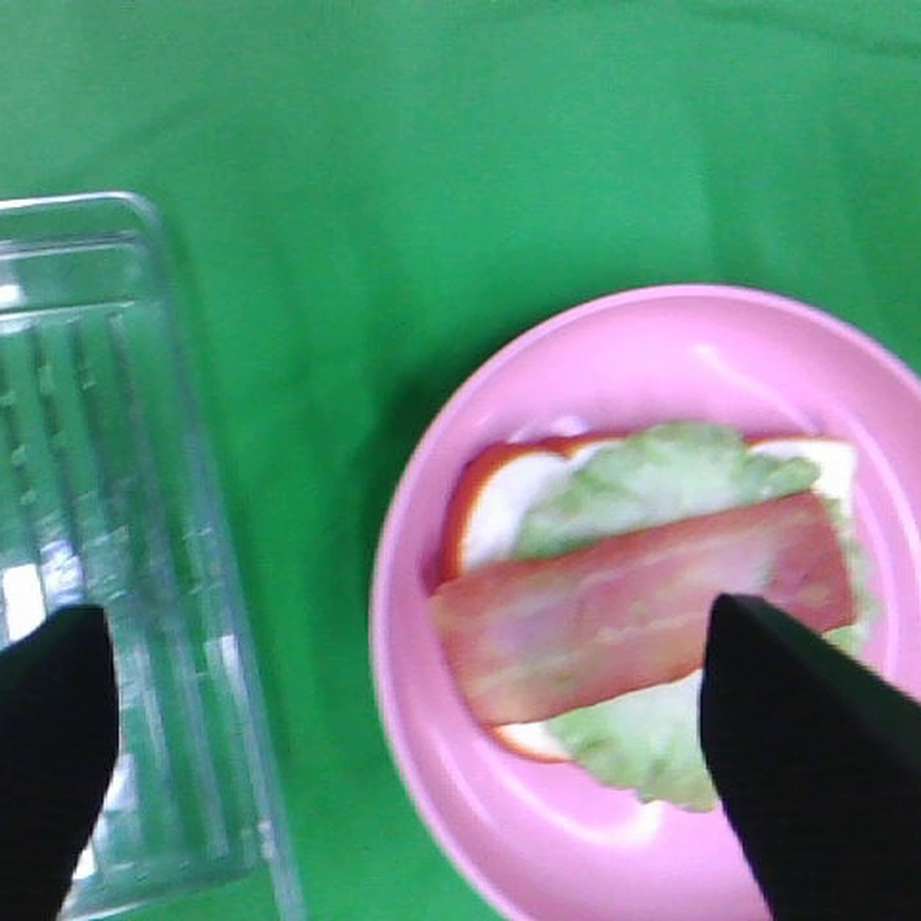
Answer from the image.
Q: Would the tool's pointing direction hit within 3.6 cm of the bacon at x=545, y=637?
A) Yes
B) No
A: B
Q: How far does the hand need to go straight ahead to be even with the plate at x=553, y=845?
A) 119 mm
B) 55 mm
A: A
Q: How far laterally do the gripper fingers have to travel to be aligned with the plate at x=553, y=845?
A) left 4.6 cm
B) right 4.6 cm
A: B
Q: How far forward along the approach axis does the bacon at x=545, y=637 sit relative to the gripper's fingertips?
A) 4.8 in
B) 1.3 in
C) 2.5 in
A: A
